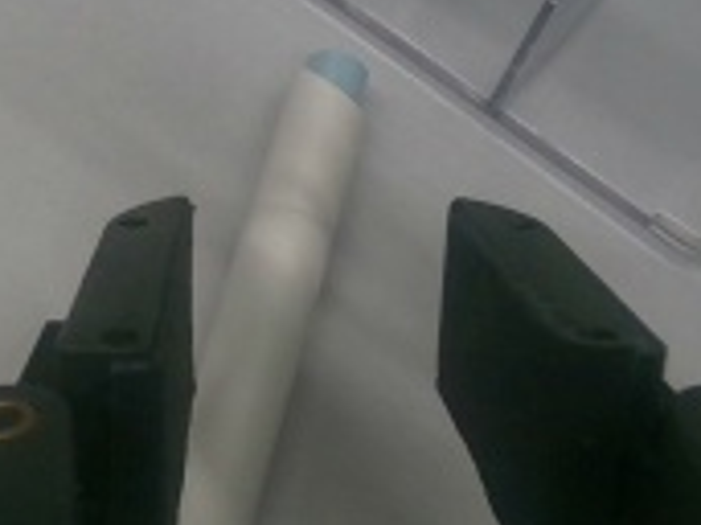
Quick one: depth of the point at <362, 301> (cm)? That's 13.5 centimeters.
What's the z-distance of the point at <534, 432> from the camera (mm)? About 82 millimeters from the camera.
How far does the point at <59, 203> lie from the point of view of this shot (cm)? I'd say 13.3 centimeters.
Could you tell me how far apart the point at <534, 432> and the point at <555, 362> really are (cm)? ~0.7 centimeters
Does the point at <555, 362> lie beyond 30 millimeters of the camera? yes
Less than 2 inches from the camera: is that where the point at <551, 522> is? no
